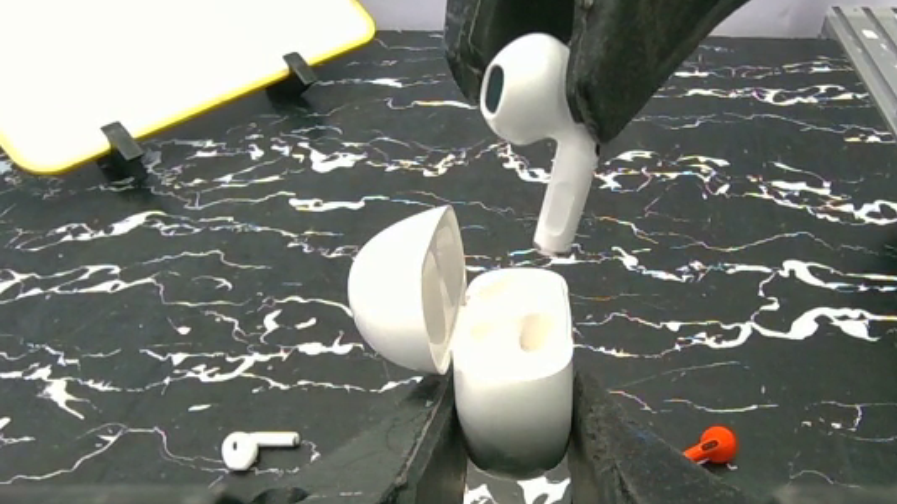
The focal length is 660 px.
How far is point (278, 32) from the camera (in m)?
0.537
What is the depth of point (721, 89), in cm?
54.8
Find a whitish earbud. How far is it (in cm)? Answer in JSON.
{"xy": [524, 86], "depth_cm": 8.7}
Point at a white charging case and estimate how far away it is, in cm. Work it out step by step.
Location: (498, 330)
Opposite edges: (390, 227), (569, 425)
Apparent size = sqrt((569 - 390)^2 + (425 - 227)^2) = 267 px
Real size: about 4.7 cm
Depth = focal length * real size / apparent size = 660 * 4.7 / 267 = 11.6 cm
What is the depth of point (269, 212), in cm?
43.7
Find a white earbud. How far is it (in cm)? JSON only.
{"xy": [241, 447], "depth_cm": 29.8}
